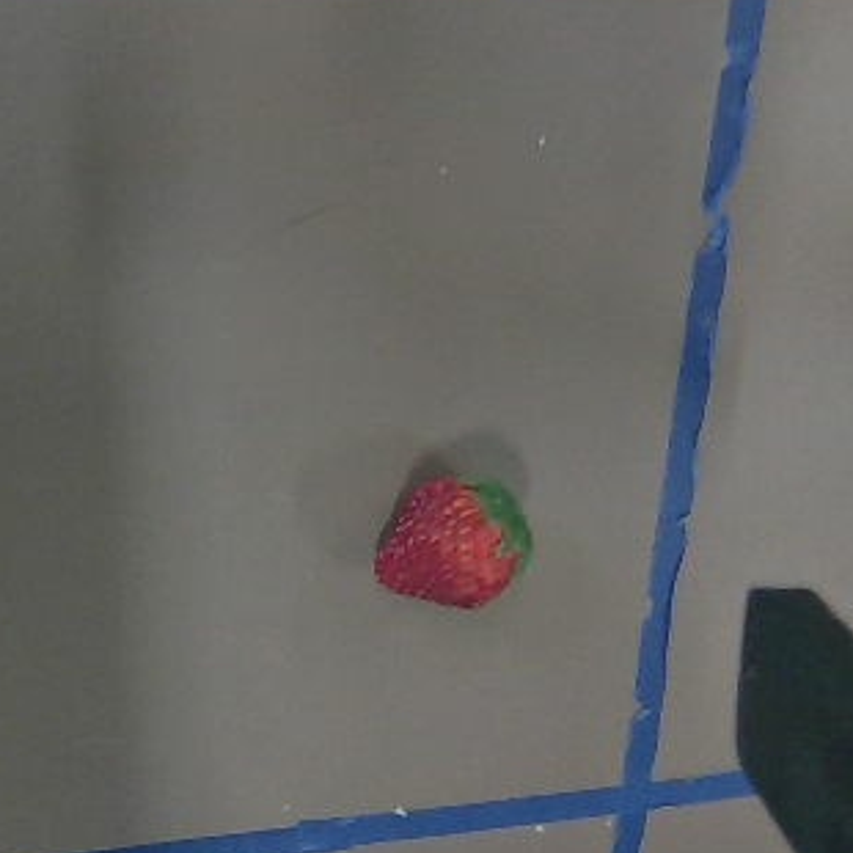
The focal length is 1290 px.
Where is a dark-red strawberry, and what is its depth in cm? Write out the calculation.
Pixel: (452, 548)
Opposite edges: (385, 538), (528, 548)
Size in pixels = √((528 − 385)² + (548 − 538)²) = 143 px
Real size ≈ 3.5 cm
Distance from the camera = focal length × real size / size in pixels = 1290 × 3.5 / 143 = 31.6 cm
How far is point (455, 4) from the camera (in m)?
0.297
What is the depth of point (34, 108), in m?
0.284
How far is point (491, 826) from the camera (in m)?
0.368
